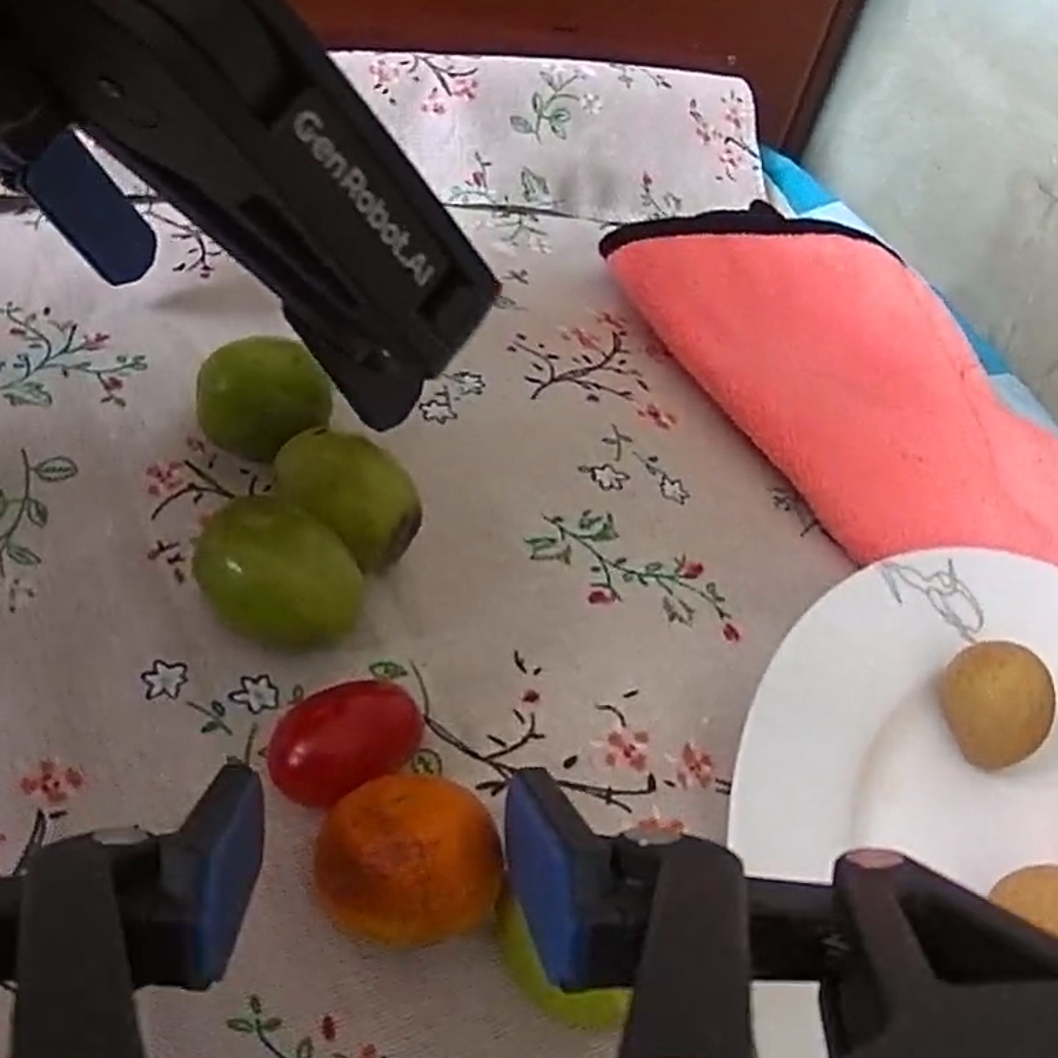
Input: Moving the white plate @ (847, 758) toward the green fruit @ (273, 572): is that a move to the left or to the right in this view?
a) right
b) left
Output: b
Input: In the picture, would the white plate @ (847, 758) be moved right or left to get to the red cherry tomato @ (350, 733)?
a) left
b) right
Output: a
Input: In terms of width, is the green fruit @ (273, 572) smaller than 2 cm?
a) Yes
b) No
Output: b
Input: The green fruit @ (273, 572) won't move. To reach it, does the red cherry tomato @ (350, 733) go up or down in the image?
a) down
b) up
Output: b
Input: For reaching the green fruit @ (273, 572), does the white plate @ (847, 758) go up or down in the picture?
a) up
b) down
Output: a
